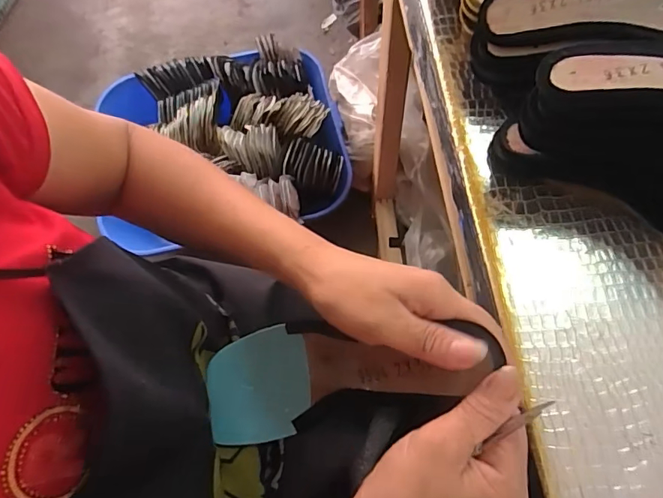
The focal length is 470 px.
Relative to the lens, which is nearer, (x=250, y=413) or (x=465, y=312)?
(x=465, y=312)

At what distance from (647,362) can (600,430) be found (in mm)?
58

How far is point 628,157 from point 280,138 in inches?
31.81

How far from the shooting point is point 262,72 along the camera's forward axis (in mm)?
1120

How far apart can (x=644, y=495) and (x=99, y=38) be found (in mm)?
1710

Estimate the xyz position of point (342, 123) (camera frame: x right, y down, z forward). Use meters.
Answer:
(0.026, -0.303, 1.127)

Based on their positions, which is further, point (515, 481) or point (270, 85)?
point (270, 85)

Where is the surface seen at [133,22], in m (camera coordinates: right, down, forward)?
(-0.651, -0.748, 1.541)

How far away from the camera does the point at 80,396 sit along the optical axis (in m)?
0.245

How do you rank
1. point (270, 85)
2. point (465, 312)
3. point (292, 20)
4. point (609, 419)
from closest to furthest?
1. point (465, 312)
2. point (609, 419)
3. point (270, 85)
4. point (292, 20)

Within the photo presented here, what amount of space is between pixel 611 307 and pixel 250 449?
0.949 ft

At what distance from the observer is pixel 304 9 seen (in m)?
1.486

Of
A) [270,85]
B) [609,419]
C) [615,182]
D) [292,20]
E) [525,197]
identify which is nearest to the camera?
[609,419]

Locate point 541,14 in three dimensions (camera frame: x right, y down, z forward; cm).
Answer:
(16.6, -18.5, 36.9)

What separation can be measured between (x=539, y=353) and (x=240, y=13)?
150.4cm

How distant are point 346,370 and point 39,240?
0.207 meters

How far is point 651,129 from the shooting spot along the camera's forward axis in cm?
30.8

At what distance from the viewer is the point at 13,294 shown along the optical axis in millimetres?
220

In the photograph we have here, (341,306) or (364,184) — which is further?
(364,184)

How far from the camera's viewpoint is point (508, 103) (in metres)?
0.409

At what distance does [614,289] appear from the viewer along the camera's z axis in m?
0.343

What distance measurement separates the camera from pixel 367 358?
0.318m

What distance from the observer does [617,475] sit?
0.981ft
